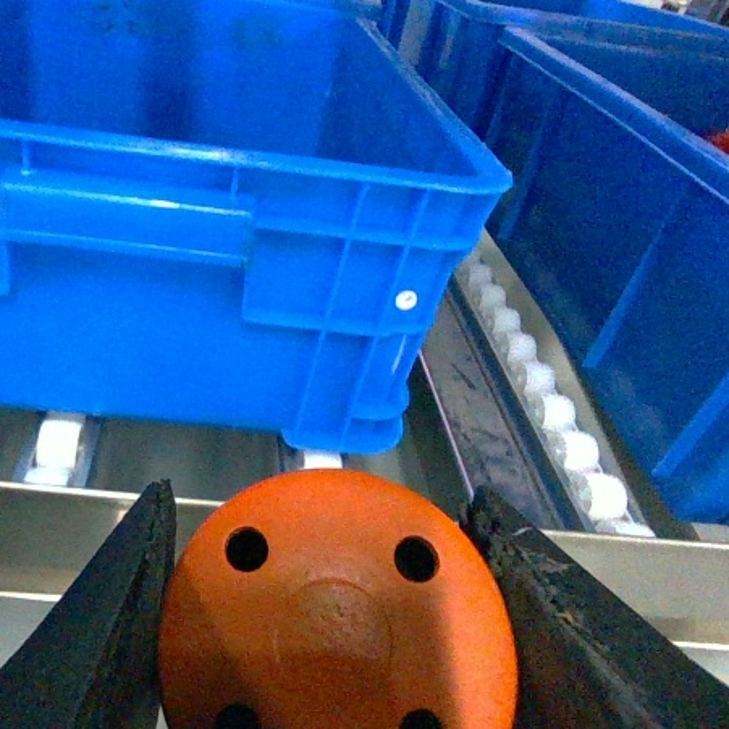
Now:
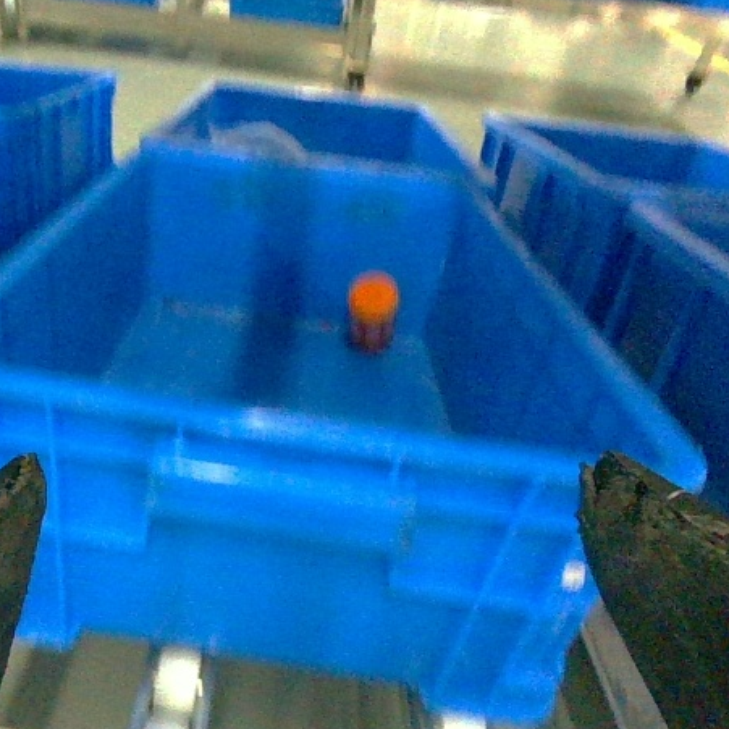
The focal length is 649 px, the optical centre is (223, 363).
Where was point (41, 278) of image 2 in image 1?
out of view
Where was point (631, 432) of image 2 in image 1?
[461, 167]
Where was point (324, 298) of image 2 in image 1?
[213, 127]
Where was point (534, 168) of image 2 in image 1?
[424, 0]
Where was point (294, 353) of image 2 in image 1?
hidden
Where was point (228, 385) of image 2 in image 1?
hidden
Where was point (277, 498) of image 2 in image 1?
[125, 215]
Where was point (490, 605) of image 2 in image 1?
[335, 327]
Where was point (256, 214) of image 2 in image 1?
[139, 35]
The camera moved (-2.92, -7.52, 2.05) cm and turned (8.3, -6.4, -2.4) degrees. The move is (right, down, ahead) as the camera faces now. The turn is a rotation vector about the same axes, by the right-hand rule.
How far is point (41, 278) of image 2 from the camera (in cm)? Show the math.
Match in image 1: out of view, so can't triangulate
Estimated depth ≈ 39.0 cm
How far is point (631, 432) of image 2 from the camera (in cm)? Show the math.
Match in image 1: (461, 167)
Lens distortion: small
Corrected for the turn = (461, 167) rotated by (-8.3, 6.4, 2.4) degrees = (544, 271)
Shift in y = 271 - 432 = -161 px
Pixels from centre = 271 - 363 = -92 px
Depth = (focal length × move down - pixels from centre × move ahead) / shift = (649 × (-7.52) - (-92) × 2.05) / (-161) = (-4880.48 - (-188.6)) / (-161) = -4691.88 / (-161) = 29.1 cm
